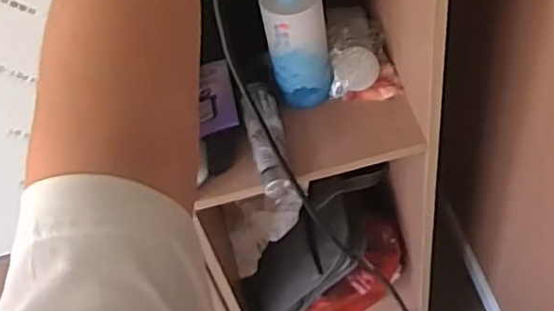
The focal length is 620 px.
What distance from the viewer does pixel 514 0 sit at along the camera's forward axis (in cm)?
84.1

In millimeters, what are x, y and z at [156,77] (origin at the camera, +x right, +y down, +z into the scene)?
(-54, -35, 285)

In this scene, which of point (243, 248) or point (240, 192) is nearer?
point (240, 192)

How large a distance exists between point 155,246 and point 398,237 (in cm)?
97.5

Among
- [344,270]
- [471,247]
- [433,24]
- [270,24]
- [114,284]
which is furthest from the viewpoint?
[471,247]

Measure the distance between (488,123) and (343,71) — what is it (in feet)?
1.169

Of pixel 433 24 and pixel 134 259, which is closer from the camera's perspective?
pixel 134 259

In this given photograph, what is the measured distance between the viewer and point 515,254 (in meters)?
1.139

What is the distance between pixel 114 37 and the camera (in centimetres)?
28.0

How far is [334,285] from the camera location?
42.11 inches

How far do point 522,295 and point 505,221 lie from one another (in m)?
0.145

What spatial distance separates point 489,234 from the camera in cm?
125.6

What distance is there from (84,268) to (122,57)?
93 millimetres

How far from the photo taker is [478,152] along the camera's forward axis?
3.849ft

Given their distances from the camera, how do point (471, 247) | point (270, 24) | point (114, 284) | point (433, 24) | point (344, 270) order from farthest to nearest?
1. point (471, 247)
2. point (344, 270)
3. point (270, 24)
4. point (433, 24)
5. point (114, 284)

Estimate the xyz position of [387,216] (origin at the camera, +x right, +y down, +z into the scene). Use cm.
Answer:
(21.4, 11.7, 118.3)

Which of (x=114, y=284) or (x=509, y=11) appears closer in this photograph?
(x=114, y=284)

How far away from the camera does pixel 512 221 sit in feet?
3.623

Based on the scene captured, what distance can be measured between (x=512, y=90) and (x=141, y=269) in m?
0.824

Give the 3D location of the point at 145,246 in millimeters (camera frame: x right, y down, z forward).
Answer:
(-52, 36, 255)

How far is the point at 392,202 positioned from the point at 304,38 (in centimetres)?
48.5

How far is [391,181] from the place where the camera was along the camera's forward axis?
1.159 m

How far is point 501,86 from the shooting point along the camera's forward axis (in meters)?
0.972
